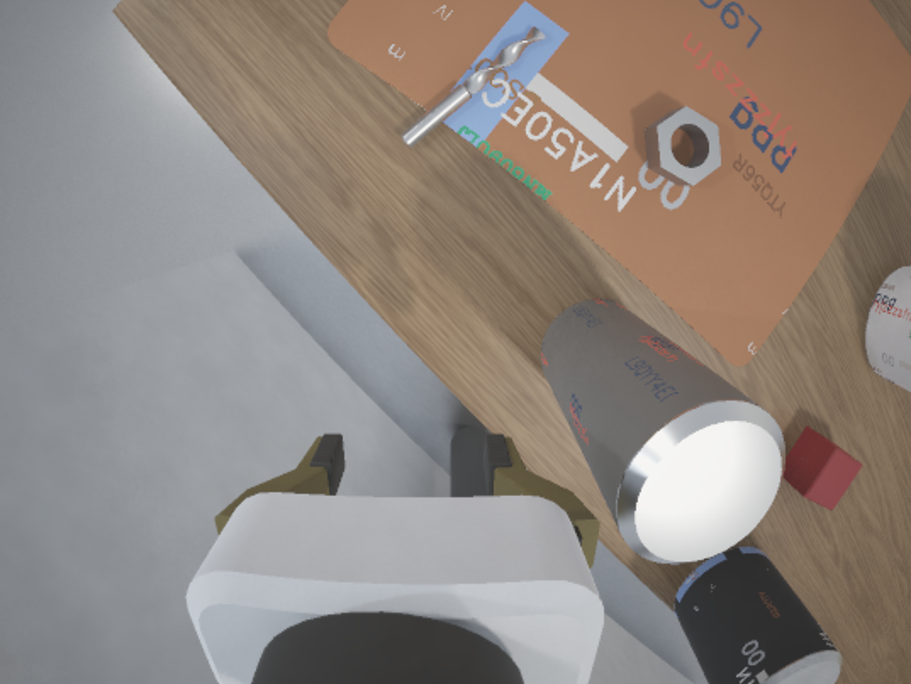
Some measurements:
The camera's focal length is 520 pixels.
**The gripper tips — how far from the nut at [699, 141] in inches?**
7.4 inches

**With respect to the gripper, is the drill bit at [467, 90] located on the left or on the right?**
right

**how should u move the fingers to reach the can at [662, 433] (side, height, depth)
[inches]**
2.5 inches to the right / 1.2 inches up / 2.0 inches back

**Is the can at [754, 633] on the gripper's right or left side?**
right

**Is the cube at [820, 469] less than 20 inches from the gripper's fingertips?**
yes

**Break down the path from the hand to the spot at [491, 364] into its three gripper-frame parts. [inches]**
1.3 inches to the right / 0.2 inches up / 3.2 inches forward

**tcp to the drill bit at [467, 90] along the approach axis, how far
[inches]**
2.7 inches

